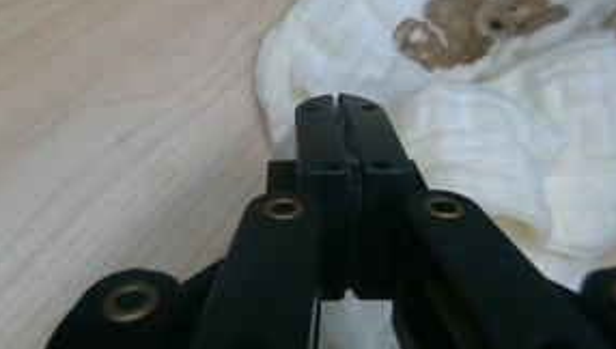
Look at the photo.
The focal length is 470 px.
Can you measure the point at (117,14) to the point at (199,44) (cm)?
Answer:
3.1 cm
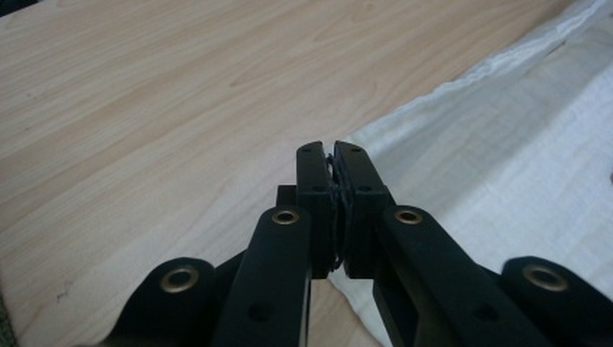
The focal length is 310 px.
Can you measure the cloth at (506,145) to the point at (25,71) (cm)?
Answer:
34.1 cm
